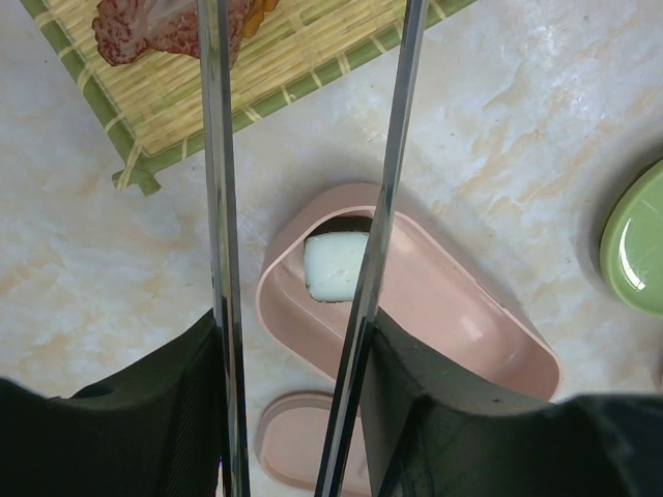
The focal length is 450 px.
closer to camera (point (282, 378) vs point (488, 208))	point (488, 208)
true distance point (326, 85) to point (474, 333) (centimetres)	19
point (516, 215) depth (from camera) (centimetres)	27
